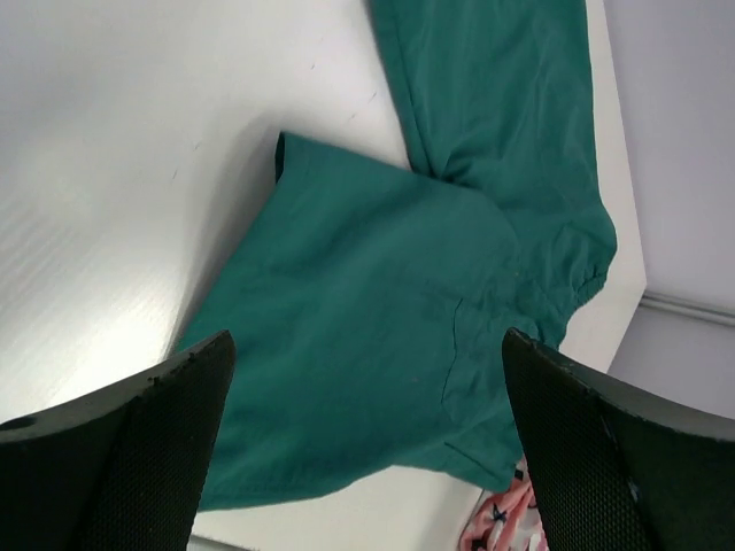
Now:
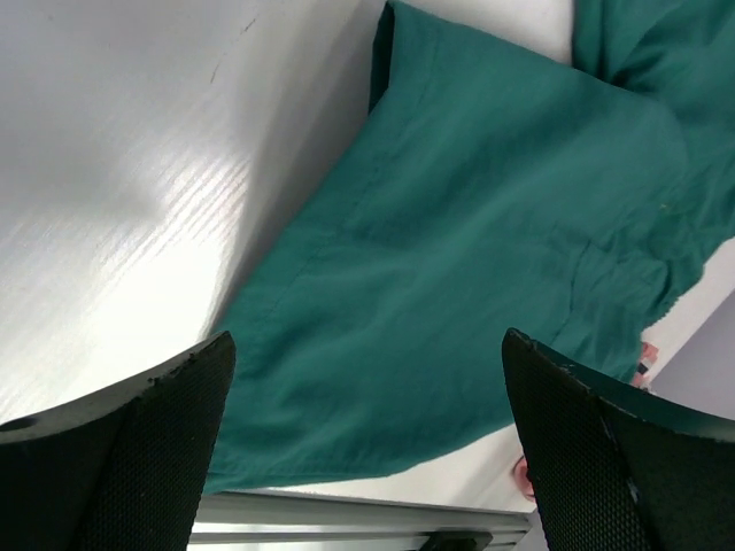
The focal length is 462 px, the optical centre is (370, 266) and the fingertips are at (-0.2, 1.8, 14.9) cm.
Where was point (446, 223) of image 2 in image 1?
[335, 264]
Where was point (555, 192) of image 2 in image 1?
[419, 253]
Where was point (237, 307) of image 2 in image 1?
[190, 334]
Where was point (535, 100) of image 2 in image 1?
[384, 186]
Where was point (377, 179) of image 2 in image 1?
[282, 232]
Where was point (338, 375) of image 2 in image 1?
[270, 397]
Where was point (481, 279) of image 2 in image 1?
[375, 318]
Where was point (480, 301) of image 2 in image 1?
[378, 337]
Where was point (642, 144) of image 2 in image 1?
[471, 217]
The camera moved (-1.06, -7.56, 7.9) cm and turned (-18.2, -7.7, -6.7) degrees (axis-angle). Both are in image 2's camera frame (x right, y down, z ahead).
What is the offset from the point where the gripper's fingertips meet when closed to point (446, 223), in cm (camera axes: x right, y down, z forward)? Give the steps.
Same point in image 1: (335, 264)
Lens distortion: small
Without the rotation = (335, 264) rotated by (18.2, 7.7, 6.7) degrees = (407, 111)
Disparity in y = 111 − 223 = -112 px
Pixels from centre = 111 − 266 = -155 px
Depth = (focal length × move down − pixels from centre × move ahead) ÷ disparity = (462 × (-7.56) − (-155) × 7.9) ÷ (-112) = (-3492.72 − (-1224.5)) ÷ (-112) = -2268.22 ÷ (-112) = 20.3 cm
Right of the camera = (x − centre x) × depth ÷ focal length = (446 − 370) × 20.3 ÷ 462 = 3.3 cm
Down from the camera = (y − centre y) × depth ÷ focal length = (223 − 266) × 20.3 ÷ 462 = -1.9 cm
From the fingertips = (right, down, depth) − fingertips = (3.3, -1.9, 20.3) − (-0.2, 1.8, 14.9) = (3.5, -3.7, 5.4) cm
Would the fingertips close on that exact spot? no
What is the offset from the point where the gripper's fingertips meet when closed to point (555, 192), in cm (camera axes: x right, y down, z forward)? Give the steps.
Same point in image 1: (419, 253)
Lens distortion: small
Without the rotation = (419, 253) rotated by (18.2, 7.7, 6.7) degrees = (499, 108)
Disparity in y = 108 − 192 = -84 px
Pixels from centre = 108 − 266 = -158 px
Depth = (focal length × move down − pixels from centre × move ahead) ÷ disparity = (462 × (-7.56) − (-158) × 7.9) ÷ (-84) = (-3492.72 − (-1248.2)) ÷ (-84) = -2244.52 ÷ (-84) = 26.7 cm
Right of the camera = (x − centre x) × depth ÷ focal length = (555 − 370) × 26.7 ÷ 462 = 10.7 cm
Down from the camera = (y − centre y) × depth ÷ focal length = (192 − 266) × 26.7 ÷ 462 = -4.3 cm
From the fingertips = (right, down, depth) − fingertips = (10.7, -4.3, 26.7) − (-0.2, 1.8, 14.9) = (10.9, -6.1, 11.8) cm
Would the fingertips close on that exact spot? no
